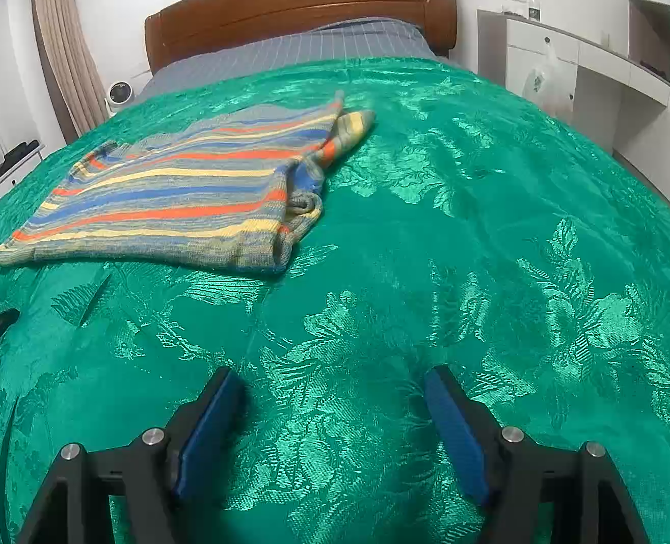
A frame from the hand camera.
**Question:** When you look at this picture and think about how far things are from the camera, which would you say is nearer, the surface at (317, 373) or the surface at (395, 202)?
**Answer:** the surface at (317, 373)

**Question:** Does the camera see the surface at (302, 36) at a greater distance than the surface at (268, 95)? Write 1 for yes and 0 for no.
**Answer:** 1

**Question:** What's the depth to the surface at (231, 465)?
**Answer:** about 8.4 cm

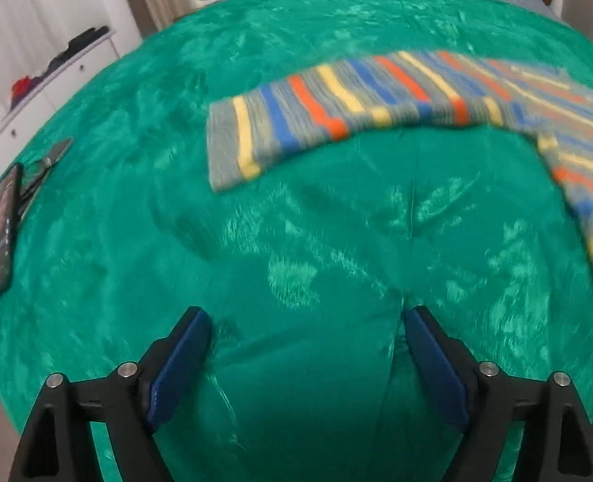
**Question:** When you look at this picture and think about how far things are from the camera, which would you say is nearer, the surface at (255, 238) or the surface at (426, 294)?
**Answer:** the surface at (426, 294)

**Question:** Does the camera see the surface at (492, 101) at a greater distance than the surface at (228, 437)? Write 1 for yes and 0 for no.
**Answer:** 1

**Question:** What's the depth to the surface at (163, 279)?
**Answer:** about 12.1 cm

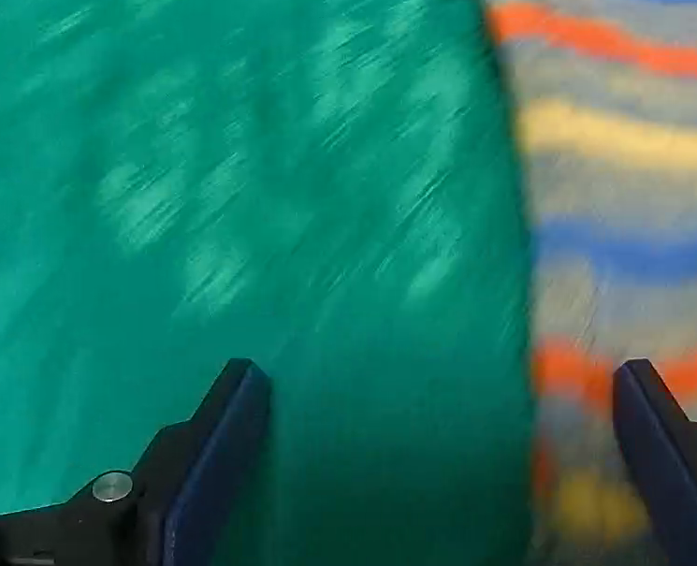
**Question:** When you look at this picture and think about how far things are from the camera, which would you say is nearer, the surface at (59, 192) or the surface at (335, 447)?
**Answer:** the surface at (335, 447)

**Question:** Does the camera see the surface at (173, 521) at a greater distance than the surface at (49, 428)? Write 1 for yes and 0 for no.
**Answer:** 0

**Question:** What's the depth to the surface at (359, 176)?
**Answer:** about 12.8 cm

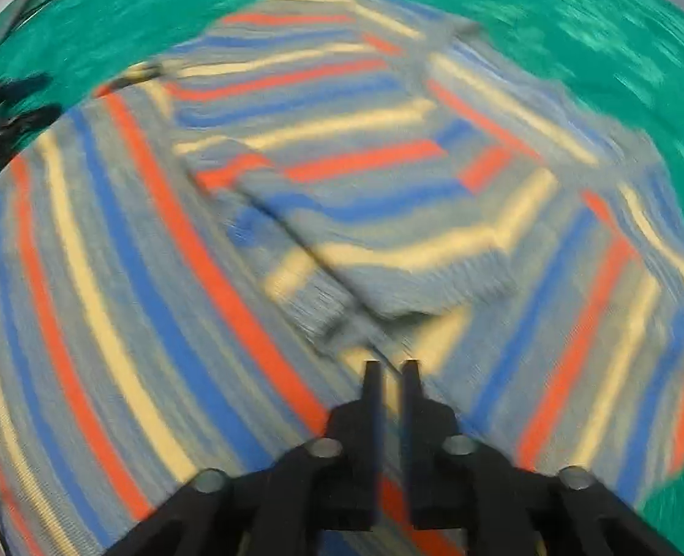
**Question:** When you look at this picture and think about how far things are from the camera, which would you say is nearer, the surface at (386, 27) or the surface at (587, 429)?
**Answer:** the surface at (587, 429)

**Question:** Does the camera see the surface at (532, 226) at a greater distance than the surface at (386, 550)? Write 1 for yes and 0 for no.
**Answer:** 1

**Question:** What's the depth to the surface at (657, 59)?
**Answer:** about 23.7 cm

